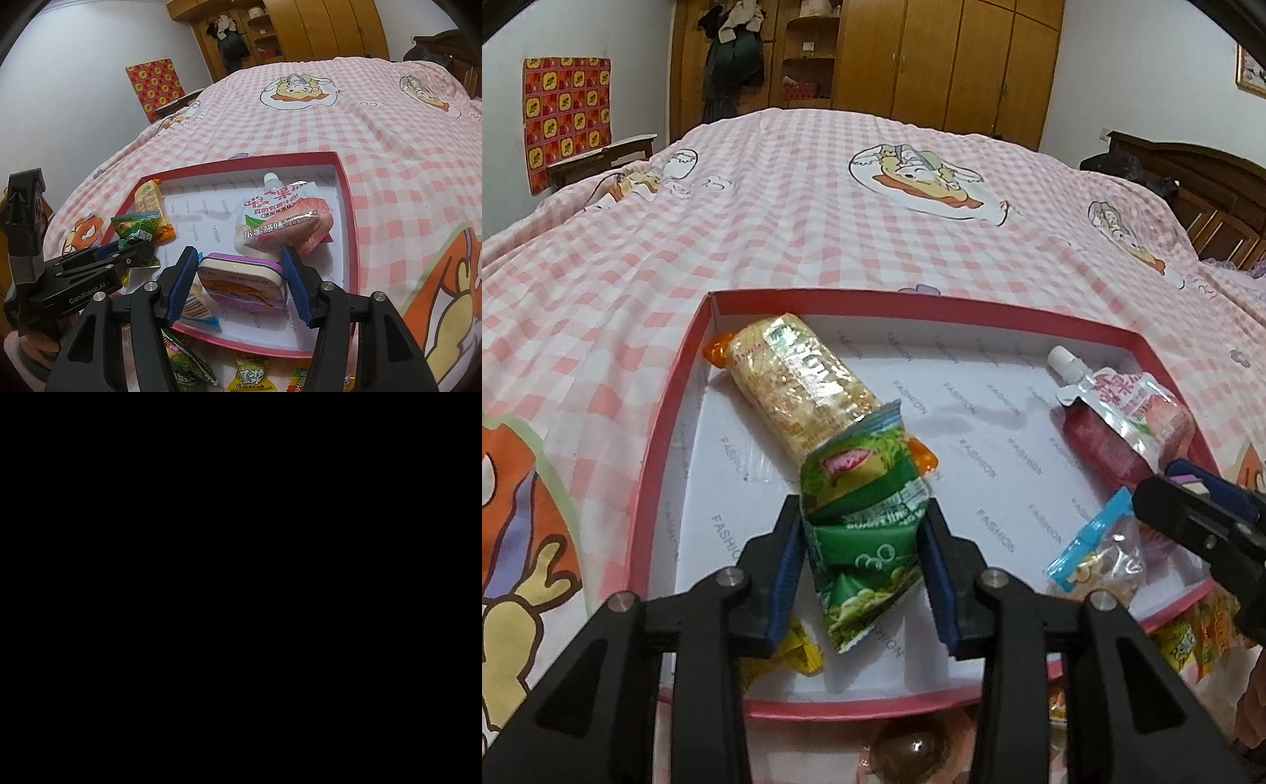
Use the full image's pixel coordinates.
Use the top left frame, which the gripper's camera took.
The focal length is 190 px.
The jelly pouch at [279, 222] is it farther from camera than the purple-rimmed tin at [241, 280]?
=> Yes.
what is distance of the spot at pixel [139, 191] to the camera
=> Looks like 24.0 centimetres.
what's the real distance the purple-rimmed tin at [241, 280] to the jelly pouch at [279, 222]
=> 4.6 centimetres or so.
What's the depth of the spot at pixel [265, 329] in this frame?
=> Roughly 11.0 centimetres from the viewpoint.
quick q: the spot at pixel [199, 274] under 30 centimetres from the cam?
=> Yes.
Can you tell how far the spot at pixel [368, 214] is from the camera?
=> It's about 14.2 centimetres away.
